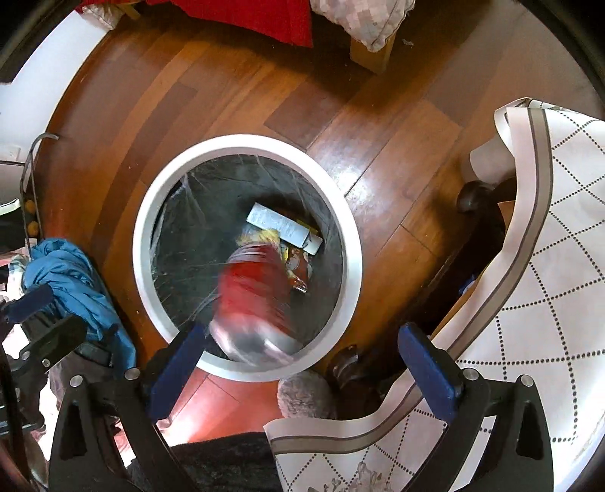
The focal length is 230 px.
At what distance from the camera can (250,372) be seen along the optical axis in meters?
0.21

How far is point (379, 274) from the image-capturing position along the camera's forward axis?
0.45 m

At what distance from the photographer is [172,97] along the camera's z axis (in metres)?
0.47

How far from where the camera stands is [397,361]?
0.42 m

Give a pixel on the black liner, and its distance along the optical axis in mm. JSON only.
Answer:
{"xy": [189, 246], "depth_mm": 299}

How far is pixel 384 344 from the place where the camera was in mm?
450

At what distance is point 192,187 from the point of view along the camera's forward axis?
9.48 inches

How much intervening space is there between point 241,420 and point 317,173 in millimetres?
665

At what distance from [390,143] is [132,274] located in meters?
0.72

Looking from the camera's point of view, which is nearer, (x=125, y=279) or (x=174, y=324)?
(x=174, y=324)

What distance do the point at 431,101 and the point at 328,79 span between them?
248mm

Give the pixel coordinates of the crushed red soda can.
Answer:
(257, 302)

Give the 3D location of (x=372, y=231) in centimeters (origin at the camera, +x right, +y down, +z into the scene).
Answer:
(14.0, -5.0, 44.4)

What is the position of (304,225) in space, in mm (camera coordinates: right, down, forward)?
(5, -53, 390)

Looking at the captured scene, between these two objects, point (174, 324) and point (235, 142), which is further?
point (174, 324)

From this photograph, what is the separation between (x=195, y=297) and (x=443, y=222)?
1.567 ft

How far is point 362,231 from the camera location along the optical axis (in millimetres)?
447

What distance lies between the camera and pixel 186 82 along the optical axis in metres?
0.46

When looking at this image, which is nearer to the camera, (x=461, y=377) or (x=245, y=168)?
(x=461, y=377)
